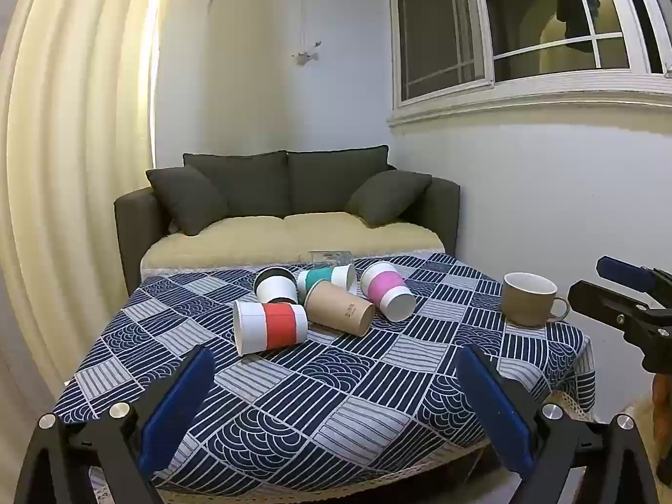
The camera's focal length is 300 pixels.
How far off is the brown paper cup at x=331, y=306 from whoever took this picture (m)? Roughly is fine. It's about 0.42m away.
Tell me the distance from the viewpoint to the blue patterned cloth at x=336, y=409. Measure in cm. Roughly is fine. 29cm.
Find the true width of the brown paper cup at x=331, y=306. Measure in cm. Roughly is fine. roughly 6cm
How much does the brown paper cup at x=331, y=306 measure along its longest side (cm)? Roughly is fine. Maybe 10cm.
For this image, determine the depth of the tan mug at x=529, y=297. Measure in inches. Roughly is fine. Depth: 16in.
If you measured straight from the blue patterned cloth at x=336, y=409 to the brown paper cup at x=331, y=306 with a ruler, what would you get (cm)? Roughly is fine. They're about 16cm apart.
